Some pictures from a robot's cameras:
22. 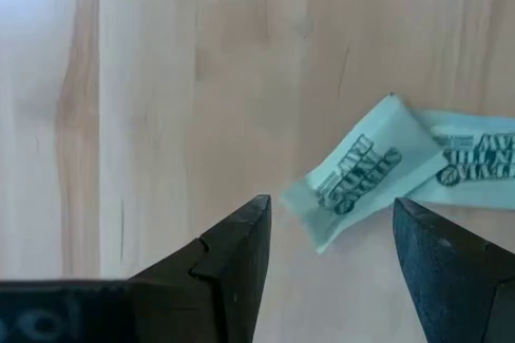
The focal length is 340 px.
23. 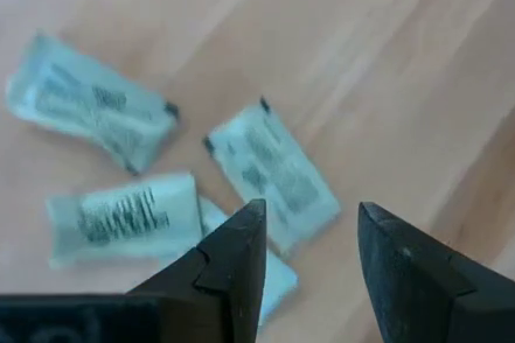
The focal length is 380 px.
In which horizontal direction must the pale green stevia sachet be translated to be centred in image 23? Right
